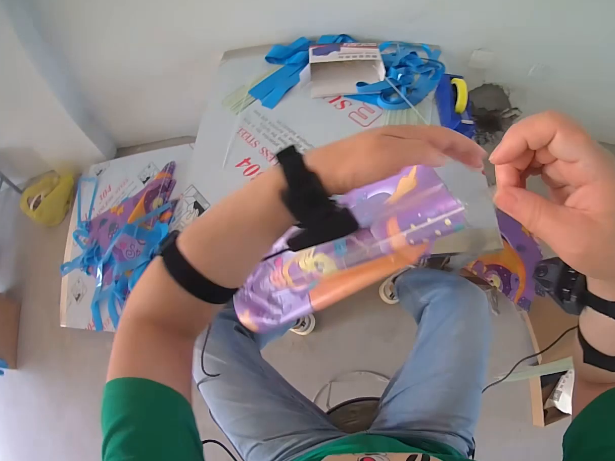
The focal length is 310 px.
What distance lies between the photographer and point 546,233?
0.136 m

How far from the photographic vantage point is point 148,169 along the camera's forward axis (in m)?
1.235

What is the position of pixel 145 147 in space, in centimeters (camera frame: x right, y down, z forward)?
(-82.3, -40.0, 134.9)

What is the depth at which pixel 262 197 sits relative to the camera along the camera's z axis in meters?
0.255

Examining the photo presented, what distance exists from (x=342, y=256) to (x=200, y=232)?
5.96 inches

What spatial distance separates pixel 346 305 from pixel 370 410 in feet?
1.589

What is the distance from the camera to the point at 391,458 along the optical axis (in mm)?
277

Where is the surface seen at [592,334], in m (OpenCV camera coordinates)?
(0.264, 0.102, 0.189)

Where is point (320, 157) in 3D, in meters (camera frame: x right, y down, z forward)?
(0.010, -0.060, 0.252)

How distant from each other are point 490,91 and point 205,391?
1.441 metres

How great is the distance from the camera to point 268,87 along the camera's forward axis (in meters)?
0.859

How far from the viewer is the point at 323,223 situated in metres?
0.298

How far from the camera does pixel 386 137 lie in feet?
0.787

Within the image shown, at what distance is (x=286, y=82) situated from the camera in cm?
87.1

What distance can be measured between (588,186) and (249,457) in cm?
62.6

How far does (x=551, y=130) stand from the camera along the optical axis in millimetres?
112
